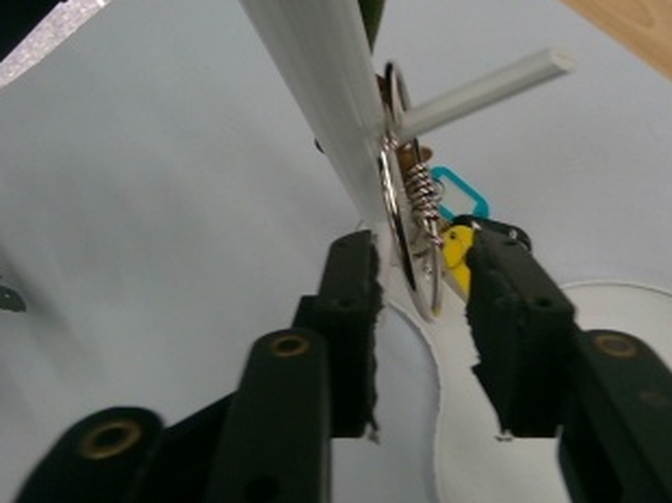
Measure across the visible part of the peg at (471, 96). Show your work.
Real size ~ 4.0 cm
Edge pixels: (398, 128), (567, 55)
Size in pixels = sqrt((567 - 398)**2 + (128 - 55)**2) = 184 px
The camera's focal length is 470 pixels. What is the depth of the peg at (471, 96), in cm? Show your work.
Depth = focal length * real size / size in pixels = 470 * 4.0 / 184 = 10.2 cm
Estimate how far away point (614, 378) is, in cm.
6.3
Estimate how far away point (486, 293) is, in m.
0.09
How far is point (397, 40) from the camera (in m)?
0.30
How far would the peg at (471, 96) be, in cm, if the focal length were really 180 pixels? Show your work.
Depth = focal length * real size / size in pixels = 180 * 4.0 / 184 = 3.9 cm
